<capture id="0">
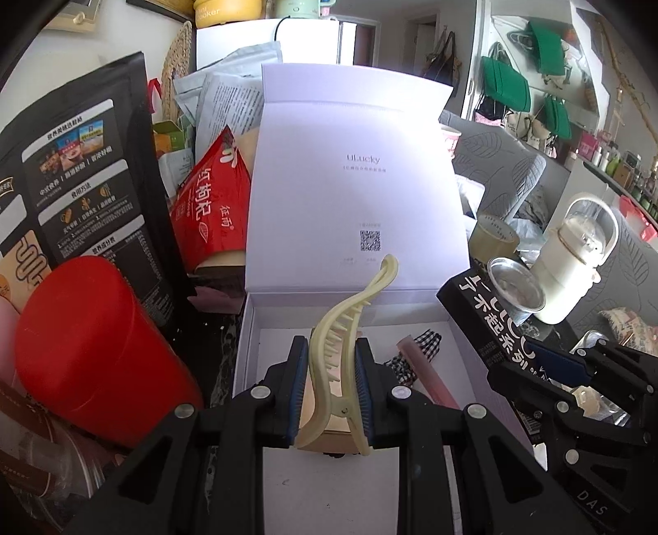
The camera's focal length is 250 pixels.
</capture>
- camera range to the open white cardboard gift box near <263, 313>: 23 cm
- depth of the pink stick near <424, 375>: 19 cm
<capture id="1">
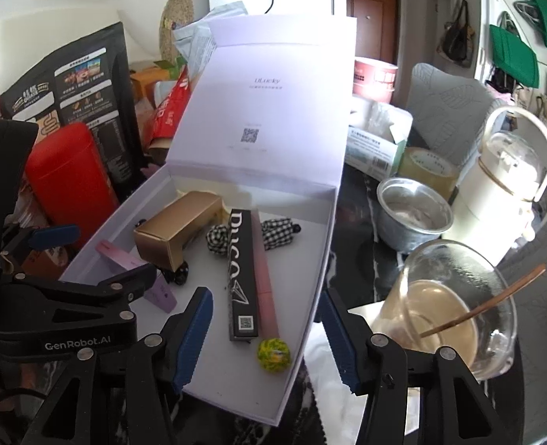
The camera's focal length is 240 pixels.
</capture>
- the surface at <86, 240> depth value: 24 cm
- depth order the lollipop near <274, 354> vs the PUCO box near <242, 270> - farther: the PUCO box
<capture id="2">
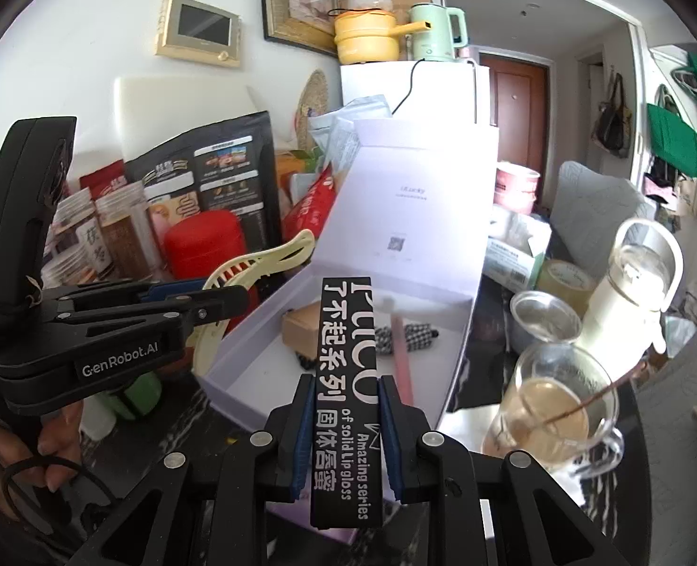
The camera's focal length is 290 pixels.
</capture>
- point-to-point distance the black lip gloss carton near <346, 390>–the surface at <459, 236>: 29 cm
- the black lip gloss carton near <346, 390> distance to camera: 11 cm
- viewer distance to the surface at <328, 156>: 58 cm
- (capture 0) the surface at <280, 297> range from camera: 22 cm
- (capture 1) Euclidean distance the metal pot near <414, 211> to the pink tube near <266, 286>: 22 cm
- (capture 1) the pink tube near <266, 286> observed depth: 20 cm
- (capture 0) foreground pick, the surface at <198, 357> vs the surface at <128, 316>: the surface at <128, 316>
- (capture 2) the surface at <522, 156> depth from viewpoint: 294 cm
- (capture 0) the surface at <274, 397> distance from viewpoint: 8 cm
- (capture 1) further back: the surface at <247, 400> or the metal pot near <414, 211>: the metal pot near <414, 211>
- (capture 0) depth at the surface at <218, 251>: 21 cm
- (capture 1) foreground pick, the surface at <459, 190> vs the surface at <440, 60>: the surface at <459, 190>
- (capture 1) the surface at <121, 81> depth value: 25 cm
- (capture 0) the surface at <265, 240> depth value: 22 cm
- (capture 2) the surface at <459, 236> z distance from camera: 34 cm
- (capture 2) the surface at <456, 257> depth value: 33 cm
